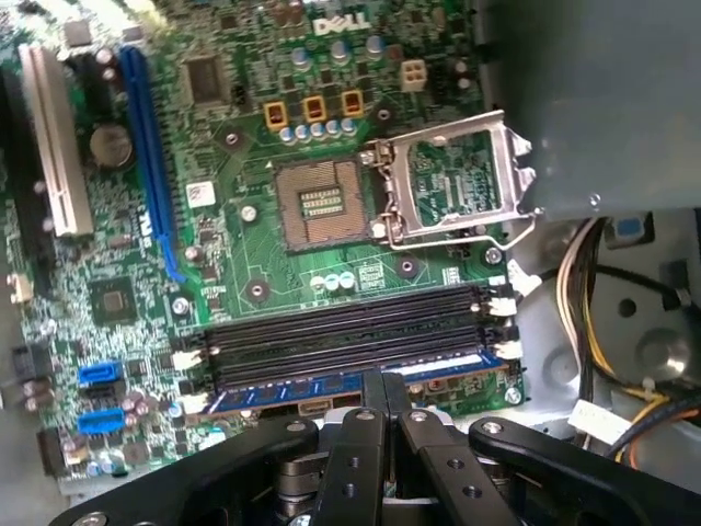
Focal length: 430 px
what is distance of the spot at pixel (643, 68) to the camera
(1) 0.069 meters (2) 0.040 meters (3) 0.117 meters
(3)

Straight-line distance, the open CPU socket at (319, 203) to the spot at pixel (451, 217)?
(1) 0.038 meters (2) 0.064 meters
(2)

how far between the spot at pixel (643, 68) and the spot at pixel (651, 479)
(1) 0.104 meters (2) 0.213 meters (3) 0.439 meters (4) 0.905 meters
(1)

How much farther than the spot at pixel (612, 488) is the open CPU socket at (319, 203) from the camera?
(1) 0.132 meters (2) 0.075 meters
(1)

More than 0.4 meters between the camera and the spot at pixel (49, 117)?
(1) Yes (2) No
(2)

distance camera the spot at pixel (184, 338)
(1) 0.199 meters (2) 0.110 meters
(1)

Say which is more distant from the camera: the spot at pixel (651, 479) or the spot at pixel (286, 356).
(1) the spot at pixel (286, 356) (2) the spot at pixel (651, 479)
(1)

